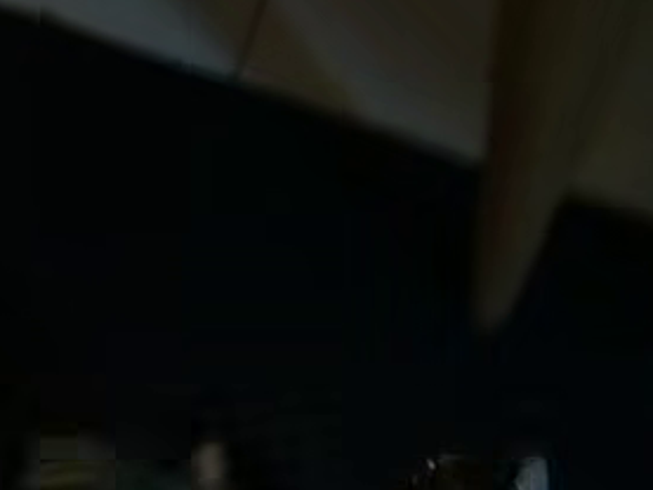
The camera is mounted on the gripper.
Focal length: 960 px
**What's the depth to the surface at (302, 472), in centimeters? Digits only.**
59.3

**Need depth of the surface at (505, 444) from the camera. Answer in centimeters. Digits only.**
59.3

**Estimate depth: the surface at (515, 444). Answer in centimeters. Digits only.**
59.4

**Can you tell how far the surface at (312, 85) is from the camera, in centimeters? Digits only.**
63.5

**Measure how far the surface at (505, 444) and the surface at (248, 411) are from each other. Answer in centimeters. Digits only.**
16.5

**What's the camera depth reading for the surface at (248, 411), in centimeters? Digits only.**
60.2

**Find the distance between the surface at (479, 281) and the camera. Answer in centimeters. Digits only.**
60.2

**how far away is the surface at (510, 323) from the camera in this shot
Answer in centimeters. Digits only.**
60.0

